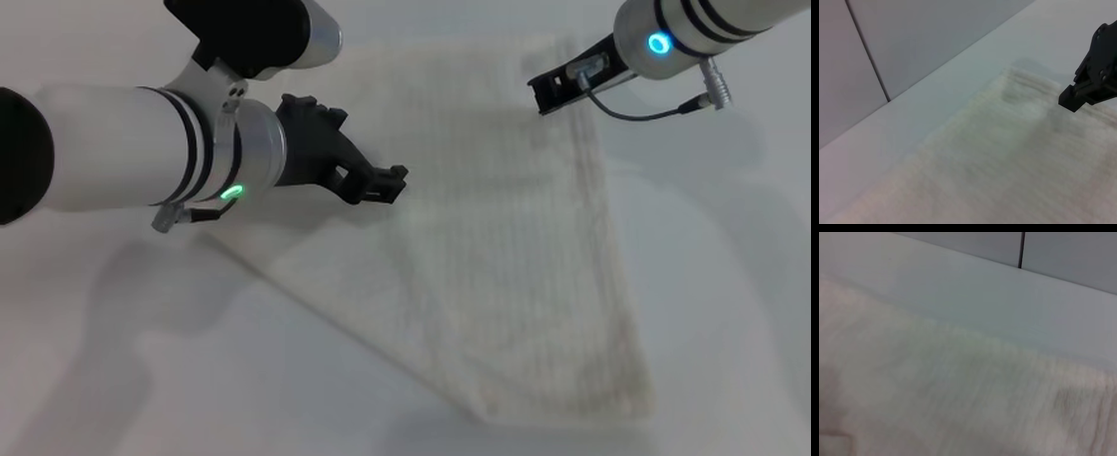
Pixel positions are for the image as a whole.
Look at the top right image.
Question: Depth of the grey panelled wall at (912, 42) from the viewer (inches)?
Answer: 14.8 inches.

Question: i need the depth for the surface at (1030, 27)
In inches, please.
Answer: 18.9 inches.

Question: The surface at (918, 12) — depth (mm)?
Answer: 360 millimeters.

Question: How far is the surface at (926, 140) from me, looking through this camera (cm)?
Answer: 34.0 centimeters.

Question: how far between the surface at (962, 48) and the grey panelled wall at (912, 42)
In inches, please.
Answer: 4.1 inches.

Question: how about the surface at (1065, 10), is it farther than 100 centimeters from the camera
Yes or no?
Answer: No.

